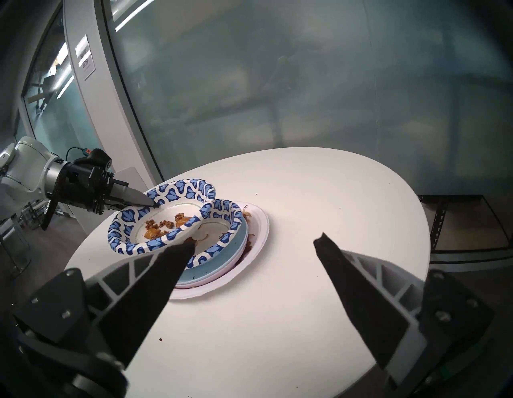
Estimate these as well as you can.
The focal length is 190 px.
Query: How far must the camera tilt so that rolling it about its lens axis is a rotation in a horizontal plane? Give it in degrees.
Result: approx. 62°
